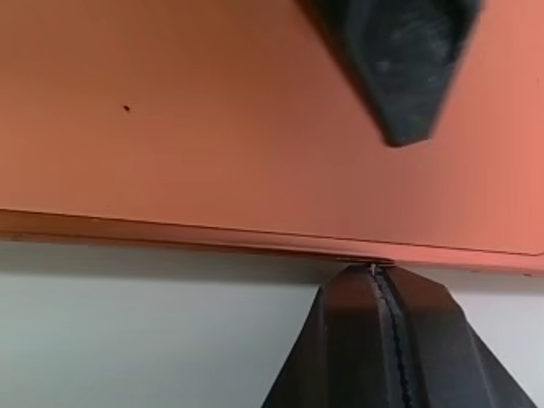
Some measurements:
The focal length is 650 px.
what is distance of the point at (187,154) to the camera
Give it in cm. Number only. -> 8.3
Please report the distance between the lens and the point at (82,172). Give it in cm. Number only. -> 7.9
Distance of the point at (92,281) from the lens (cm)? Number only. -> 9.1
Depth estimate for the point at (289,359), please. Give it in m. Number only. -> 0.073
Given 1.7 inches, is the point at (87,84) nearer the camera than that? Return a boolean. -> False
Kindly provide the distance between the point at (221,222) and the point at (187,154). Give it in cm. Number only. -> 1.0
